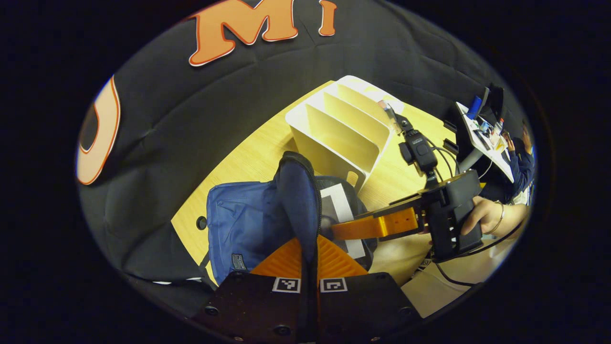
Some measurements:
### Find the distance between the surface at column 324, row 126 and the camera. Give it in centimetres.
36.3 cm

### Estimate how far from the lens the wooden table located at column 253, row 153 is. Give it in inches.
19.1 in

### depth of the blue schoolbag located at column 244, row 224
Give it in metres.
0.321 m

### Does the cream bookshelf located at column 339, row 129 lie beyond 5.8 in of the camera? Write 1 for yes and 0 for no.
1

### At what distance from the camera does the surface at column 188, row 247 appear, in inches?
13.7 in

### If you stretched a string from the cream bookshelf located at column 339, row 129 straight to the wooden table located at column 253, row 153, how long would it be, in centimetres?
29.6 cm

